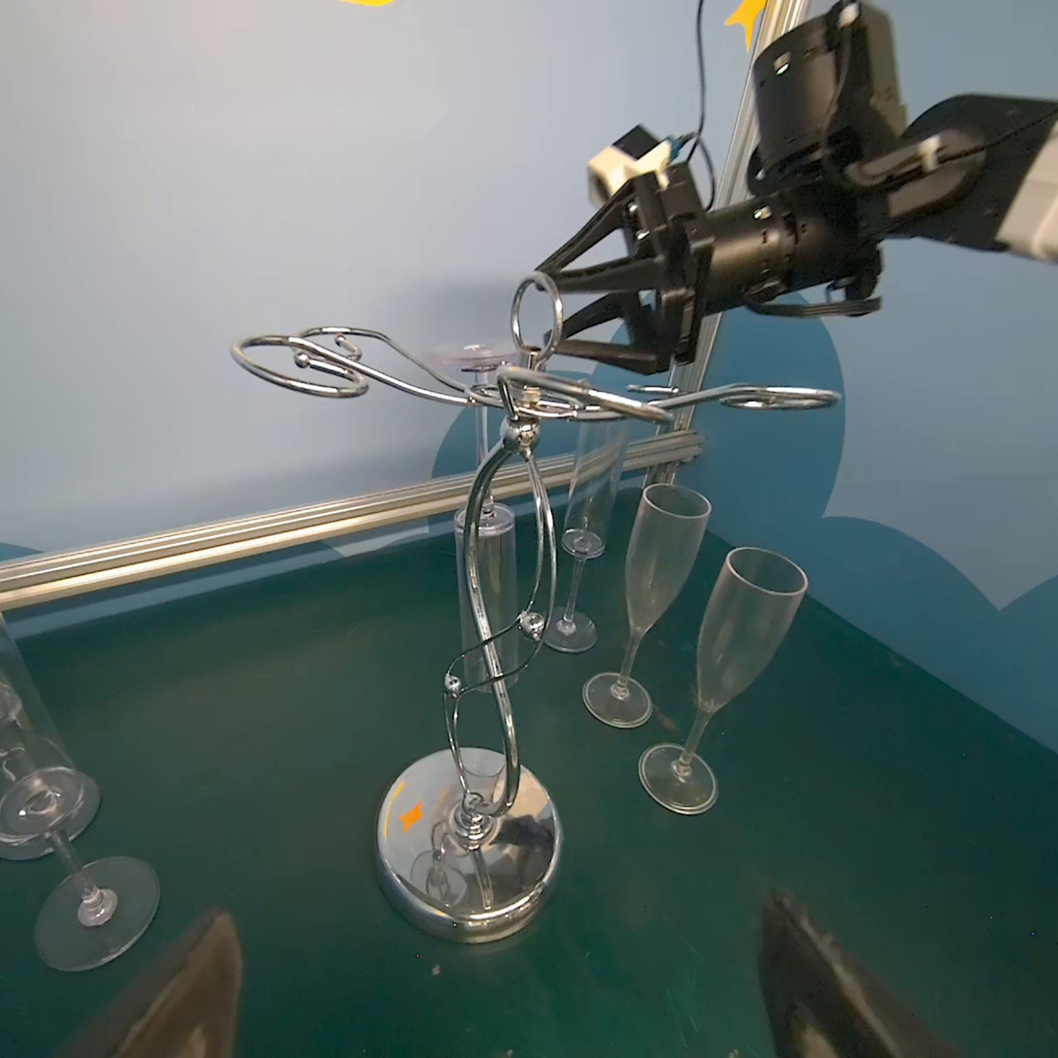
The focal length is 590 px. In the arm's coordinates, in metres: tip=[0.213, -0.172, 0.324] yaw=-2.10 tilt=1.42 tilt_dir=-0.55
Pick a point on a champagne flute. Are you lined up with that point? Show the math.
Champagne flute: pixel (748, 611)
Spot straight below the gripper: below the picture
Gap right in the picture ≈ 0.191 m
Gap up in the picture ≈ 0.262 m
Picture right, in the arm's axes = (cos(yaw), sin(yaw)) = (cos(-2.10), sin(-2.10)) = (-0.505, -0.863)
Picture up, in the arm's axes = (-sin(yaw), cos(yaw)) = (0.863, -0.505)
Move = gap right × picture right + gap up × picture up = 0.191 × (-0.505, -0.863) + 0.262 × (0.863, -0.505) = (0.130, -0.297) m
Goal = tip + move = (0.213, -0.172) + (0.130, -0.297) = (0.343, -0.469) m
Distance to move = √(0.130² + (-0.297)²) = 0.324 m
Lined up (within 0.02 m)? 0.324 ≥ 0.02, so no
